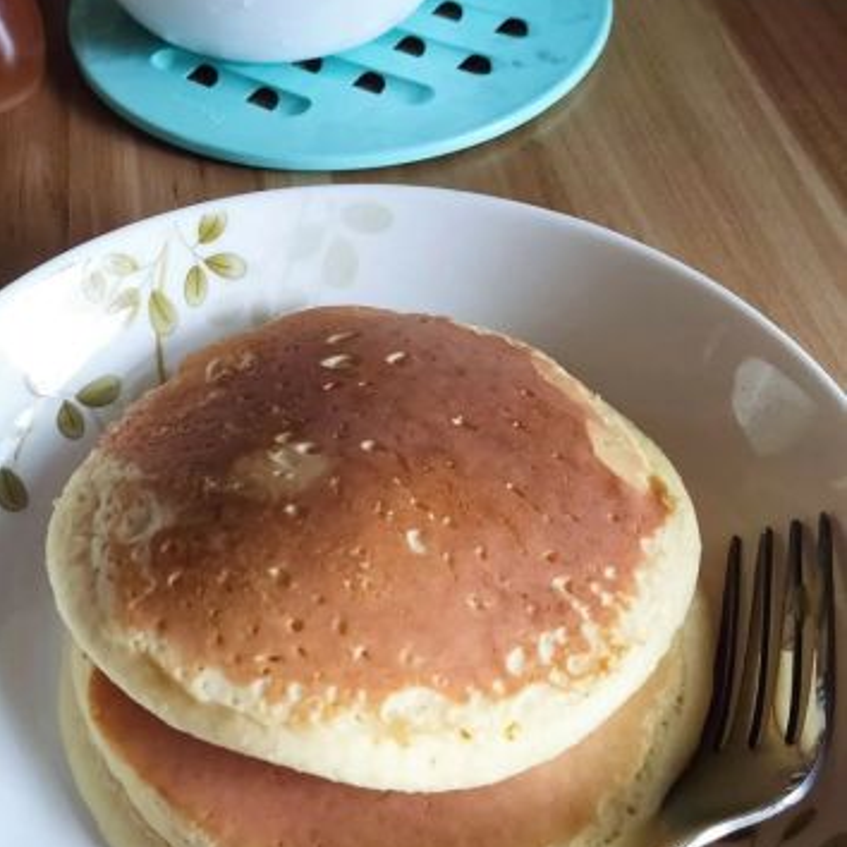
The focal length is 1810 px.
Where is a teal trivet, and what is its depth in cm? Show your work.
Pixel: (386, 80)
Edge pixels: (113, 108), (611, 13)
Apparent size = sqrt((611 - 113)**2 + (108 - 13)**2) = 507 px
Physical size ~ 15.2 cm
Distance from the camera = focal length * physical size / apparent size = 1810 * 15.2 / 507 = 54.3 cm
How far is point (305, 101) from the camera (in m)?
0.536
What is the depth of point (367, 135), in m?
0.522
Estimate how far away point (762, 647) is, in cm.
39.4
